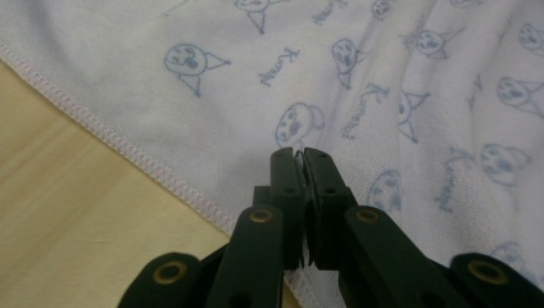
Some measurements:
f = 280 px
Query: What's the depth of point (x=81, y=69) in this frame?
Result: 11.0 cm
Query: Work out how far point (x=25, y=108) is from the camera's viewpoint.
Result: 11.5 cm
Query: What's the camera depth reading for point (x=239, y=104)?
Result: 12.5 cm
Query: Taking depth into account, what's the distance between point (x=239, y=104) and point (x=239, y=188)?
Result: 4.3 cm
Query: Tell me how far into the scene point (x=170, y=241) sits, measured from the camera.
Result: 10.2 cm
Query: Does point (x=221, y=200) sit beyond the 17 cm mark from the camera? (yes/no)
Result: No
